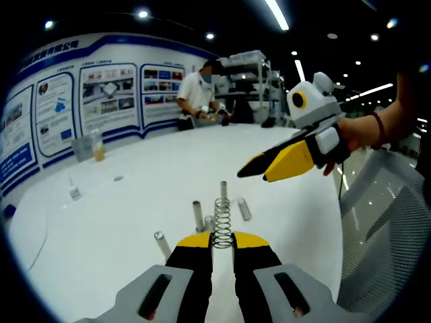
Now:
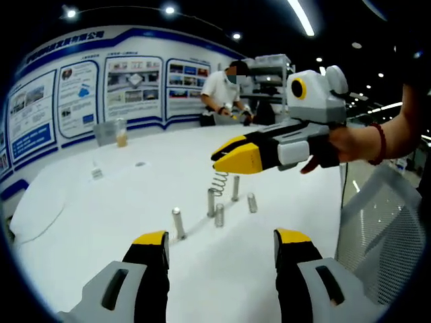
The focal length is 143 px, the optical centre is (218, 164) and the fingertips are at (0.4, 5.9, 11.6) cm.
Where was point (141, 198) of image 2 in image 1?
[122, 218]
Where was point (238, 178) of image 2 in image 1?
[225, 184]
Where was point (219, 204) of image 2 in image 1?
[207, 216]
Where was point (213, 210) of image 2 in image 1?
[201, 225]
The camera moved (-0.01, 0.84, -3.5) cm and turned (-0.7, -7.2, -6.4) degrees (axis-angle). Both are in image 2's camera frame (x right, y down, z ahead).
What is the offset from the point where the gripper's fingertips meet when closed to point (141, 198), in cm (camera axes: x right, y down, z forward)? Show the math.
In image 1: (122, 218)
Lens distortion: too large to triangulate
Depth ≈ 29.1 cm
Right of the camera ≈ -17.9 cm
Down from the camera ≈ 7.9 cm
Offset = (right, down, depth) − fingertips = (-17.9, 7.9, 29.1) − (0.4, 5.9, 11.6) = (-18.3, 2.0, 17.5) cm
Between the fingers? no
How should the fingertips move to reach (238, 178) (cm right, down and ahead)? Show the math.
In image 1: (225, 184)
Lens distortion: small
Without the rotation = (225, 184) rotated by (0.7, 7.2, 6.4) degrees = (241, 184)
Disparity in y = 184 − 178 = 6 px, too small to triangulate
Depth ≈ 28.5 cm
Right of the camera = (x − centre x) × depth ÷ focal length = (238 − 218) × 28.5 ÷ 143 = 4.0 cm
Down from the camera = (y − centre y) × depth ÷ focal length = (178 − 164) × 28.5 ÷ 143 = 2.8 cm
Offset = (right, down, depth) − fingertips = (4.0, 2.8, 28.5) − (0.4, 5.9, 11.6) = (3.6, -3.1, 16.9) cm
Between the fingers? no
